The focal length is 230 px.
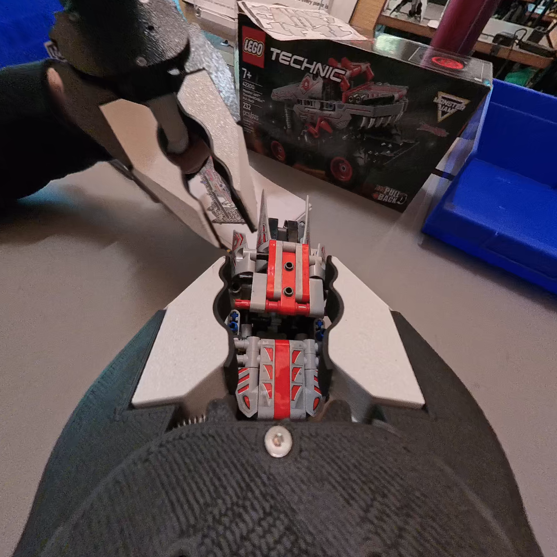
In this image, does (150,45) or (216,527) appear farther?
(150,45)

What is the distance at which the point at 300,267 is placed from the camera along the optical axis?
0.136 meters

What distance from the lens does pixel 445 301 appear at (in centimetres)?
24.7

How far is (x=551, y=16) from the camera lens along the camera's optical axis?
204.7 centimetres

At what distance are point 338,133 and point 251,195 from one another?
20.3cm

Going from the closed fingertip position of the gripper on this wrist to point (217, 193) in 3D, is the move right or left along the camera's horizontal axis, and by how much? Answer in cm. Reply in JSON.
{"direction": "left", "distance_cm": 7.4}

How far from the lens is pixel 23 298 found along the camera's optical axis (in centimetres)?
19.9

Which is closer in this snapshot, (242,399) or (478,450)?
(478,450)

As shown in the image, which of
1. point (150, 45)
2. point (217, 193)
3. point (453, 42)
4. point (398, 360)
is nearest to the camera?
point (398, 360)

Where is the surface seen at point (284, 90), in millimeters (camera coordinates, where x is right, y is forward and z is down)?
(7, 280, -226)

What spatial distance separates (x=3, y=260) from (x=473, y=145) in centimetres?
45.8

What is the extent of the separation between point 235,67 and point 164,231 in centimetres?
25.4

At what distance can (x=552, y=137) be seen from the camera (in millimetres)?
361

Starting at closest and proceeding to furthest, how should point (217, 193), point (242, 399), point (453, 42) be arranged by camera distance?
point (242, 399)
point (217, 193)
point (453, 42)

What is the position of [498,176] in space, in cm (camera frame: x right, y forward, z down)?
(37.5, 39.8, -17.4)

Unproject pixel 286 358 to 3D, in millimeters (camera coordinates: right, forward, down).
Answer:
(4, 124, 42)

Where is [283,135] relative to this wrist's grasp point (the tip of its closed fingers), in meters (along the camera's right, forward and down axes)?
(0.007, 0.167, -0.182)

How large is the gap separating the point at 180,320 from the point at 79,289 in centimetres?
18.9

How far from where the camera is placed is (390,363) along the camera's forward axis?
0.071 meters

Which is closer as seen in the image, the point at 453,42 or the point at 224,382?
the point at 224,382

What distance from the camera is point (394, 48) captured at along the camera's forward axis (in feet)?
0.783

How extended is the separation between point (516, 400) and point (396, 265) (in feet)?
0.503

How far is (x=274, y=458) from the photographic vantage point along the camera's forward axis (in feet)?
0.156

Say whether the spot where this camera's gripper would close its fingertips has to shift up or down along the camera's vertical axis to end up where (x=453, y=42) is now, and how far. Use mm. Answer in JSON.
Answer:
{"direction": "up", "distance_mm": 325}

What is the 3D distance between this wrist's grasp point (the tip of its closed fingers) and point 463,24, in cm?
45.3

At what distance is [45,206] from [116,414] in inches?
12.35

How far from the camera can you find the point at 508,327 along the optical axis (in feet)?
0.780
